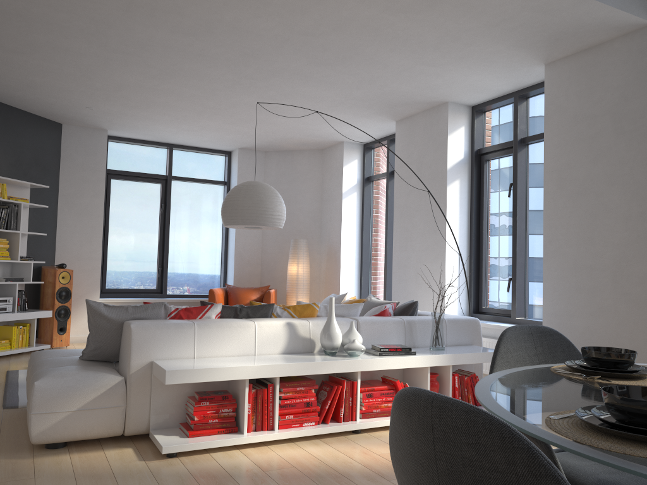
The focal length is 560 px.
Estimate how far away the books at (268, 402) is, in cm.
357.4
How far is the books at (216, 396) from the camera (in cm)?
346.0
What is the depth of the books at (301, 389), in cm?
367.0
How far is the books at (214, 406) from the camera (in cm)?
345.9
